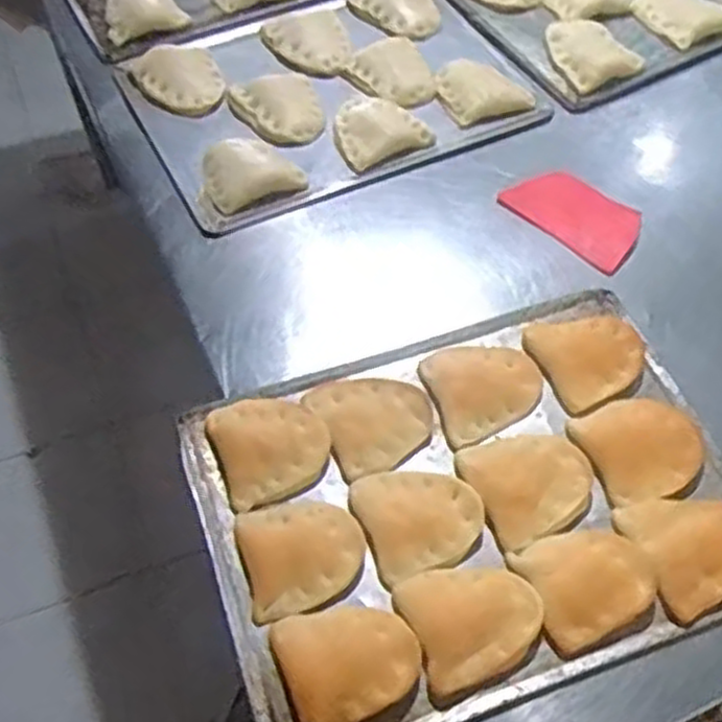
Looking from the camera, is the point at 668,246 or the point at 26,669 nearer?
the point at 668,246

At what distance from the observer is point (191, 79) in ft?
3.268

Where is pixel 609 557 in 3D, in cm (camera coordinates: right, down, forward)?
(20.0, 15.8, 65.5)

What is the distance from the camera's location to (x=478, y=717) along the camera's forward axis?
601 millimetres

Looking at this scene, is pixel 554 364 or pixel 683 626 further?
pixel 554 364

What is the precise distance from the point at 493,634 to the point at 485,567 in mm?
60

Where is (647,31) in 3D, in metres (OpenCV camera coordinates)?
(0.377, -0.433, 1.078)

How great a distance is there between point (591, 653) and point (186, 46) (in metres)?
0.837

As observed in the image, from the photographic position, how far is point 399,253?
857 millimetres

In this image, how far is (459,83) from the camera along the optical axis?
1.016 m

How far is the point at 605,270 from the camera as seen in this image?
0.860 metres

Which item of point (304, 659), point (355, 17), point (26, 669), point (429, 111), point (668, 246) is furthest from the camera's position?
point (26, 669)

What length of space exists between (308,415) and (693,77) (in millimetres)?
686

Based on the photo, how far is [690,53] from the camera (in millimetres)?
1060

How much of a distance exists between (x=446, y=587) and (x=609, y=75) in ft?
2.296

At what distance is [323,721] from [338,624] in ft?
0.231

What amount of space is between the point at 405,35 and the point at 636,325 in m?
0.511

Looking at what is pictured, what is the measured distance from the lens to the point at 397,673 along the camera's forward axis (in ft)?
1.961

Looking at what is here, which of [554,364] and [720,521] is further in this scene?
[554,364]

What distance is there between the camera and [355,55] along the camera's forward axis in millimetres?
1052

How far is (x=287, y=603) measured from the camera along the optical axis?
64.5 cm

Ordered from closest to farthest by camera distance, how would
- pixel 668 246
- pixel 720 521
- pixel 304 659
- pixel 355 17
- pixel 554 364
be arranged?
pixel 304 659 → pixel 720 521 → pixel 554 364 → pixel 668 246 → pixel 355 17

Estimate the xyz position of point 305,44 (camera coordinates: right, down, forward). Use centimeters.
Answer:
(-7.1, -40.7, 104.9)
